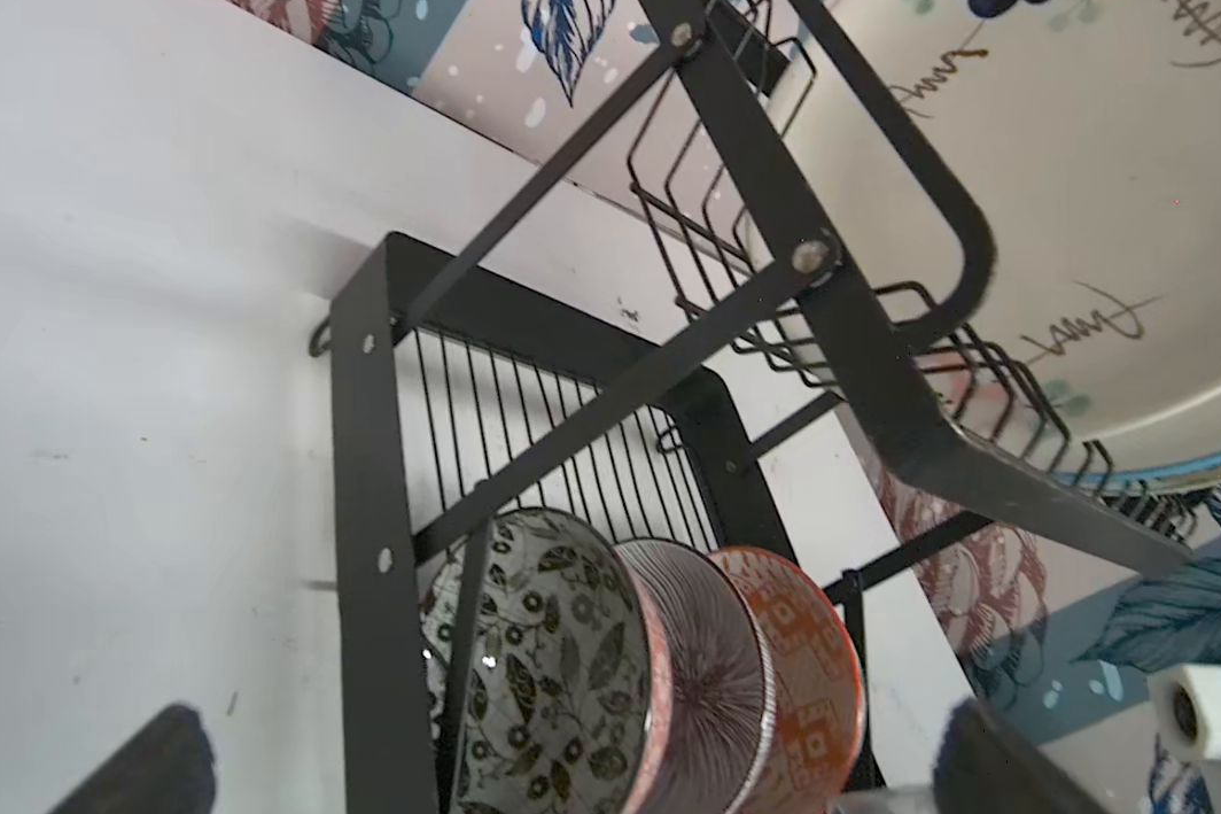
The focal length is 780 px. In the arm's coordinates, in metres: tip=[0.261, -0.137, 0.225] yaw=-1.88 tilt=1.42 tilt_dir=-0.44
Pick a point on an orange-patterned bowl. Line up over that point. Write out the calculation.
Orange-patterned bowl: pixel (815, 657)
Going straight down, the gripper lands: below the picture
Offset right in the picture ≈ 0.237 m
Offset up in the picture ≈ 0.132 m
Picture right, in the arm's axes = (cos(yaw), sin(yaw)) = (cos(-1.88), sin(-1.88)) = (-0.304, -0.953)
Picture up, in the arm's axes = (-sin(yaw), cos(yaw)) = (0.953, -0.304)
Move = offset right * picture right + offset up * picture up = 0.237 * (-0.304, -0.953) + 0.132 * (0.953, -0.304) = (0.054, -0.266) m
Goal = tip + move = (0.261, -0.137) + (0.054, -0.266) = (0.315, -0.403) m
Distance to move = sqrt(0.054^2 + (-0.266)^2) = 0.271 m
Lined up already (within 0.02 m)? 0.271 >= 0.02, so no
